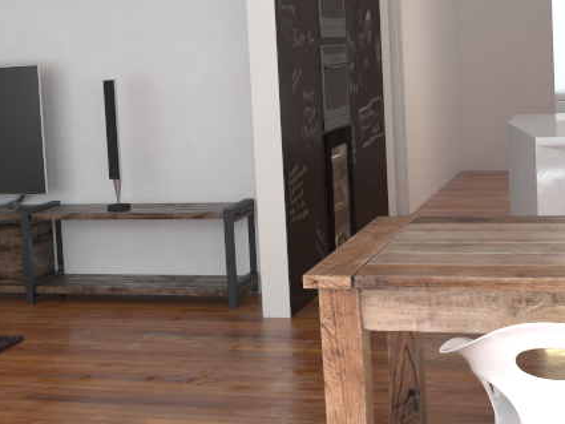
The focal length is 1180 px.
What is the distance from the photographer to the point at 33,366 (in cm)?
503

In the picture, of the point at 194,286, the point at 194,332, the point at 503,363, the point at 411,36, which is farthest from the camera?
the point at 411,36

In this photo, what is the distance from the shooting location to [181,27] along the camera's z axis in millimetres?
6212

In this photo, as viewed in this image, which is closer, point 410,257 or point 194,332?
point 410,257

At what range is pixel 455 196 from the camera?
32.0 ft

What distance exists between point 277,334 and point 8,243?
1790 mm

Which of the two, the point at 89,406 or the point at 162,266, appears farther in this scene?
the point at 162,266

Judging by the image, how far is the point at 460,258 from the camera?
10.0ft

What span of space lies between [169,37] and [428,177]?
392cm

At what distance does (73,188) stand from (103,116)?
1.46 feet

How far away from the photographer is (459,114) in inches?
450

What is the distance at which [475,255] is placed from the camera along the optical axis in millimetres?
3083

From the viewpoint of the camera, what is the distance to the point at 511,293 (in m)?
2.84

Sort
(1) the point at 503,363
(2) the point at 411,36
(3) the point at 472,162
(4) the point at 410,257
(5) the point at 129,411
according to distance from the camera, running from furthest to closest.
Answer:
(3) the point at 472,162 → (2) the point at 411,36 → (5) the point at 129,411 → (4) the point at 410,257 → (1) the point at 503,363

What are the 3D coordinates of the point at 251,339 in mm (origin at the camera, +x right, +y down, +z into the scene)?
(-139, 568, 5320)

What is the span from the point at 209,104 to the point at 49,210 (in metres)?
1.04

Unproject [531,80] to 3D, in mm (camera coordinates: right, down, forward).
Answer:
(2346, -1248, 11205)

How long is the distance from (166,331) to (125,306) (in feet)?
2.13

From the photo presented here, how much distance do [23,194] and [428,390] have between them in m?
2.94

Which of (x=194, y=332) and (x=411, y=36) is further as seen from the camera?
(x=411, y=36)

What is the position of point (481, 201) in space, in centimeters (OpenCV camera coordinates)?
(156, -9, 935)

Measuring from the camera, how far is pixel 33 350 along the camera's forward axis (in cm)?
530

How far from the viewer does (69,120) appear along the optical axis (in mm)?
6476
